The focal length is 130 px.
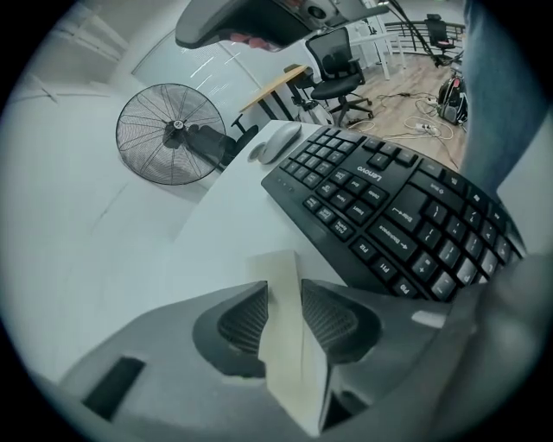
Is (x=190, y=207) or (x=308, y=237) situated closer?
(x=308, y=237)

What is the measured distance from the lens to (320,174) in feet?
0.439

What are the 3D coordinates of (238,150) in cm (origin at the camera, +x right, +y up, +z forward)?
(-50.8, 88.3, 150.2)

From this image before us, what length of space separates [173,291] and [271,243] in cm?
39.3

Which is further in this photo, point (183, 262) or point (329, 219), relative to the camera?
point (183, 262)

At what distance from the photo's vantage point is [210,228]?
0.283 m

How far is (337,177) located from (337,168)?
0.042 ft

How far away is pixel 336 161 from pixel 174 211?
29.77 inches

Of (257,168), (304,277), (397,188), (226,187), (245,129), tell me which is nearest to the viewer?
(397,188)

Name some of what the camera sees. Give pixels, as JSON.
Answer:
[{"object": "glasses case", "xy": [292, 346]}]

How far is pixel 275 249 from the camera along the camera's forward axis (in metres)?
0.155

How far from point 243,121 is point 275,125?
1.810m

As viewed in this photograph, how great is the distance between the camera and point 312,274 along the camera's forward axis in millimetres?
116

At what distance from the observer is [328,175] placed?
0.128m

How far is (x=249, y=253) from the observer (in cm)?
17.9

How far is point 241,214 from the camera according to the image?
0.749ft

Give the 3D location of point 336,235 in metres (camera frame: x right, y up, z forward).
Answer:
(0.046, -0.012, 0.100)

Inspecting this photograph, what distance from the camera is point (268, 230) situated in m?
0.174
